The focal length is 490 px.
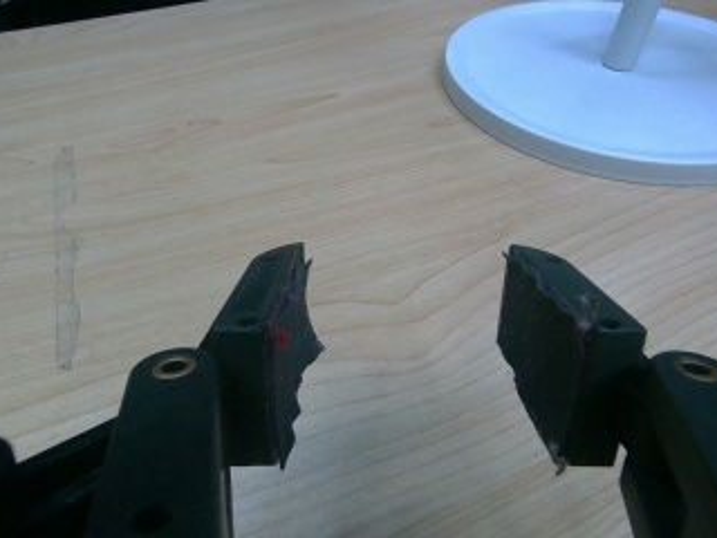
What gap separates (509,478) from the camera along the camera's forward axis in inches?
5.64

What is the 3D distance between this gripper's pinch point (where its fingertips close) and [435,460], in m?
0.06

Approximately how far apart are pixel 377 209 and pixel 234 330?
6.19 inches

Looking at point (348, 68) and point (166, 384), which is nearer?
point (166, 384)

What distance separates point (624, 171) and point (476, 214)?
0.08 metres

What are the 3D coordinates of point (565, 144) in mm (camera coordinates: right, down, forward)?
(101, -61, 237)

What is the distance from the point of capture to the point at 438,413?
15.8 cm

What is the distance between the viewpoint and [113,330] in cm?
18.3

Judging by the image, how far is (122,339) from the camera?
18.0cm

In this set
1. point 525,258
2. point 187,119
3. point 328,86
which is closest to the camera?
point 525,258

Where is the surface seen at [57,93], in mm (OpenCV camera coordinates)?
(-192, -112, 309)

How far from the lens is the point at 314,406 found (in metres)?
0.16

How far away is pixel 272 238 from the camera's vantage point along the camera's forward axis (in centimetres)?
21.5

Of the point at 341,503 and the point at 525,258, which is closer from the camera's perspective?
the point at 525,258

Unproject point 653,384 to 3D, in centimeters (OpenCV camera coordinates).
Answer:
(4.2, 1.7, 6.9)

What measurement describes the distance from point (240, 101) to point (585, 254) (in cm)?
21.3

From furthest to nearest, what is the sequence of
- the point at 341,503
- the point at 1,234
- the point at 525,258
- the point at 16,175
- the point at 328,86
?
the point at 328,86 > the point at 16,175 > the point at 1,234 > the point at 341,503 > the point at 525,258

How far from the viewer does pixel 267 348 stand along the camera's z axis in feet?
0.25

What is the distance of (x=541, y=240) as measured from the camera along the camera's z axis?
209mm

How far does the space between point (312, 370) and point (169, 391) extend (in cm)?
10.4

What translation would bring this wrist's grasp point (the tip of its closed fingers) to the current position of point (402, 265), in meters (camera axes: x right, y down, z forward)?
(0.008, -0.009, 0.088)

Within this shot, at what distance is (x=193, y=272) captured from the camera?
0.20 meters

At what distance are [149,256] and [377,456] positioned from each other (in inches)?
5.09

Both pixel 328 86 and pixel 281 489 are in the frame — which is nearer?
pixel 281 489

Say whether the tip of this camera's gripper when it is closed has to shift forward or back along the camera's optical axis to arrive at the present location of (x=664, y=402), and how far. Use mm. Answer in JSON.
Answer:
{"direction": "back", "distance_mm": 49}

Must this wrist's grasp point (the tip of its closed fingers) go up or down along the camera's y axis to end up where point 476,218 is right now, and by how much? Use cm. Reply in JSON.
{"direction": "up", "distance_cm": 3.0}

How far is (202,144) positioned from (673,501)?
258 millimetres
